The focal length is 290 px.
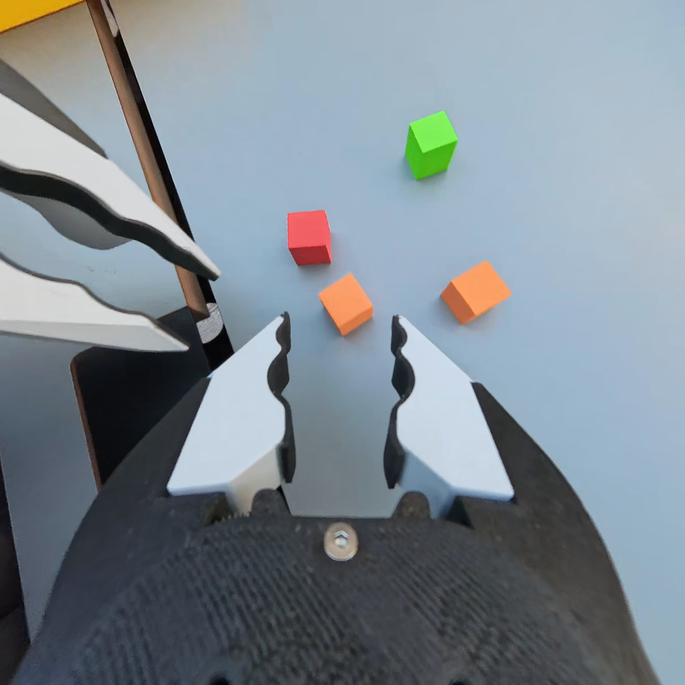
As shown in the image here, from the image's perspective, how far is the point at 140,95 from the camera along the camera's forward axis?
0.886ft

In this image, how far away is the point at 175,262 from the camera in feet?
0.488

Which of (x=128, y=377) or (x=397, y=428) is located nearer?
(x=397, y=428)

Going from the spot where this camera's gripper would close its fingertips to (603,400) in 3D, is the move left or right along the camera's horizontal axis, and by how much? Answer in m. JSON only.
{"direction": "right", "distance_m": 0.161}

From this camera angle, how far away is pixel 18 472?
0.648ft

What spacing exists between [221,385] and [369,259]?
0.492 feet

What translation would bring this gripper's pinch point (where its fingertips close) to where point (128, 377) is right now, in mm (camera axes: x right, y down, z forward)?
(-151, 39, 51)

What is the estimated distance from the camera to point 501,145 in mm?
214

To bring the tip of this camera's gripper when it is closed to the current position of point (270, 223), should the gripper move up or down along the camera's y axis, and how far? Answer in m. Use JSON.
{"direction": "up", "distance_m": 0.076}

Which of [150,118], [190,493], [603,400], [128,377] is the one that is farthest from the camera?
[150,118]

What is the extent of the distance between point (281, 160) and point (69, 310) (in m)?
0.186

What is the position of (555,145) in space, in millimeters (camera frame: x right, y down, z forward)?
(156, -144, 211)

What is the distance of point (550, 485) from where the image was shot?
0.063m

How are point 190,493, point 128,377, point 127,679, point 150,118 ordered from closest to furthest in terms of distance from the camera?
point 127,679 → point 190,493 → point 128,377 → point 150,118

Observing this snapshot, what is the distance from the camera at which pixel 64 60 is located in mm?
262

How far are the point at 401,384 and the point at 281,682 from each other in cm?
8.1

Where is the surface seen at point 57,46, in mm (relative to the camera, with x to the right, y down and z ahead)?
(-264, -274, 266)

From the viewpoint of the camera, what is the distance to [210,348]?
214mm

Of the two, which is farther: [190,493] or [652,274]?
[652,274]

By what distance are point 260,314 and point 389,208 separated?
122 millimetres

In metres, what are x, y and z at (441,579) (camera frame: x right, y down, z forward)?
(0.016, 0.037, 0.045)

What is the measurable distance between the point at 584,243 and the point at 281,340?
21.6 cm

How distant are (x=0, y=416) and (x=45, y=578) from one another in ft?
0.376

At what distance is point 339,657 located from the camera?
3.8 cm

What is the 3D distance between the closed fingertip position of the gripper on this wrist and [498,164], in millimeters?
174

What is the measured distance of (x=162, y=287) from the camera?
0.215m

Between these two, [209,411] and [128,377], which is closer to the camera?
[209,411]
